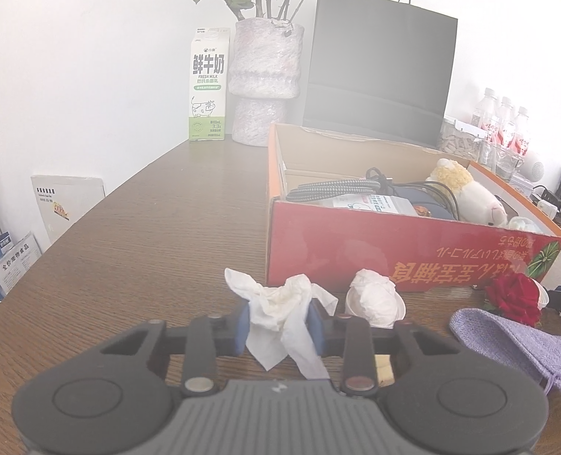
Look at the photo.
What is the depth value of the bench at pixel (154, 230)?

~24.2 cm

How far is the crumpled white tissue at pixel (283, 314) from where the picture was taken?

~14.0 cm

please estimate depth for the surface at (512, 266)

~18.7 cm

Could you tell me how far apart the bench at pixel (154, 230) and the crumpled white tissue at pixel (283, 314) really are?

~16.5 cm

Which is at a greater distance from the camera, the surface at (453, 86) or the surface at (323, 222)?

The surface at (453, 86)

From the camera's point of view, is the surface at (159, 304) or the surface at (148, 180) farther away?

The surface at (148, 180)

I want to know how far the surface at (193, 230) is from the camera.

~24.7 cm

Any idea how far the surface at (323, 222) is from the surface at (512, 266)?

~19.9 cm

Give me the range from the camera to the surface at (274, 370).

~13.7 cm

